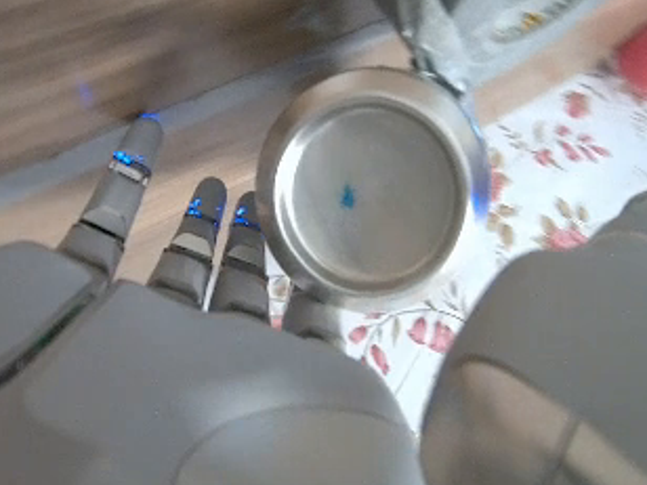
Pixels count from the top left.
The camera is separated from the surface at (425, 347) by 479 millimeters.
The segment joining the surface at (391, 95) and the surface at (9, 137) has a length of 120 millimeters.
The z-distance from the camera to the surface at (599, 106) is 640 millimeters.
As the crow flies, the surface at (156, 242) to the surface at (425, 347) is 295 millimeters.
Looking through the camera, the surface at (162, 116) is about 177 millimeters away.
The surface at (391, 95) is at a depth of 125 millimeters.
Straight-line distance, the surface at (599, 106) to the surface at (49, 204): 670 millimeters.
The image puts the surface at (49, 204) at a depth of 182 millimeters.
